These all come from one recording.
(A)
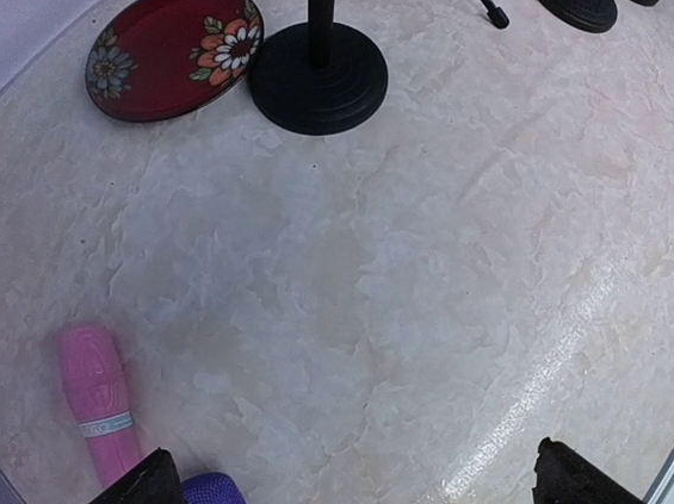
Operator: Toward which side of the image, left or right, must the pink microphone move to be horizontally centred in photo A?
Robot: right
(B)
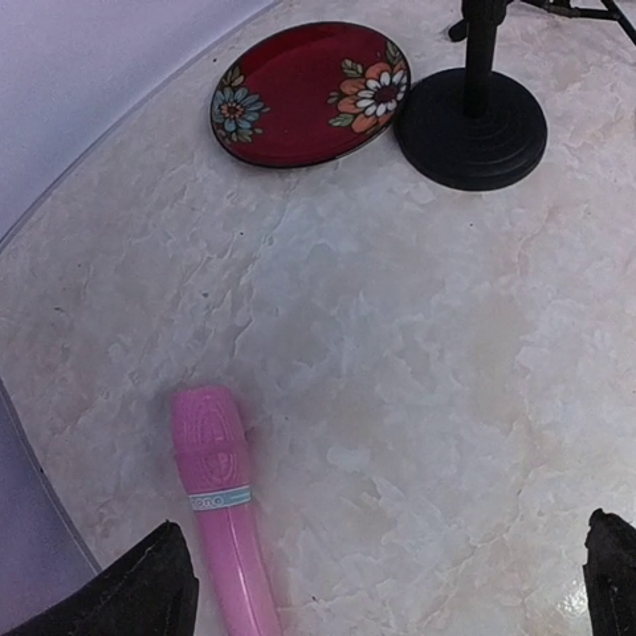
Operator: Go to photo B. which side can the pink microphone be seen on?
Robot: left
